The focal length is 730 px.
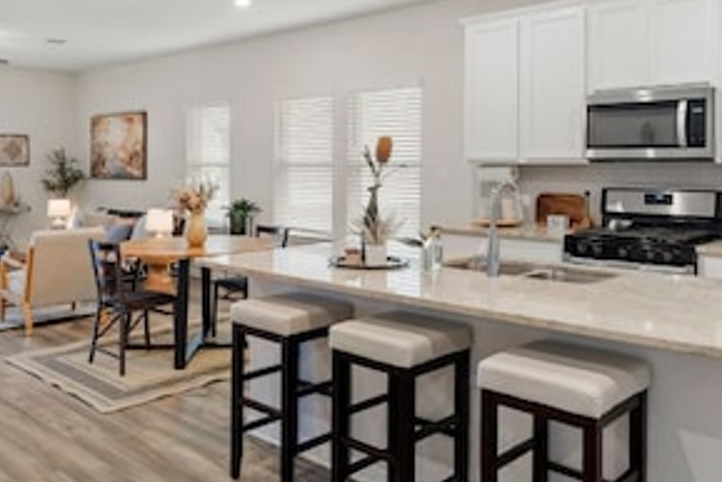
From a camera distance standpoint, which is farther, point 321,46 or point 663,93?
point 321,46

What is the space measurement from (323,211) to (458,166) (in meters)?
1.71

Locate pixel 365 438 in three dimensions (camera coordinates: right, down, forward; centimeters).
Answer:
(2, 81, 309)

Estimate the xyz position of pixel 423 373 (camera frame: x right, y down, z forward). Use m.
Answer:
(0.21, 0.45, 2.55)

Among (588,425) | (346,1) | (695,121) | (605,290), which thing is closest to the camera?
(588,425)

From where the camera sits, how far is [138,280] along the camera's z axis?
5245 millimetres

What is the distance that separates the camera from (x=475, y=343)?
270cm

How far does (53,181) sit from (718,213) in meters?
8.46

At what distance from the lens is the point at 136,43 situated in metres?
7.75

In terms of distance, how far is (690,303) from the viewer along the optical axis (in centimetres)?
234

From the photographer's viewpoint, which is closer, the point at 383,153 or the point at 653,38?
the point at 383,153

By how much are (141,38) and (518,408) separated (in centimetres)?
651

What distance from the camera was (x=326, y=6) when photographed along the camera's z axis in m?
5.94

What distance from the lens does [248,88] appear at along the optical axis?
24.7 ft

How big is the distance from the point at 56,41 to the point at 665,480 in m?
7.34

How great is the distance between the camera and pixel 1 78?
9434 millimetres

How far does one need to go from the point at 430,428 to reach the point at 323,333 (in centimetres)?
66

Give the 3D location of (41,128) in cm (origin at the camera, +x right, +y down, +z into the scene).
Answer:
(-443, -157, 988)

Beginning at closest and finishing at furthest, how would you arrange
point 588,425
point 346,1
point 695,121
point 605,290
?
point 588,425 < point 605,290 < point 695,121 < point 346,1

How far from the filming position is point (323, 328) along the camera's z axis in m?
3.02

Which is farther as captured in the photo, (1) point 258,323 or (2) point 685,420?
(1) point 258,323

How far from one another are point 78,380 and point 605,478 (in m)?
3.26

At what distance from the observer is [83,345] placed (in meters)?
5.24
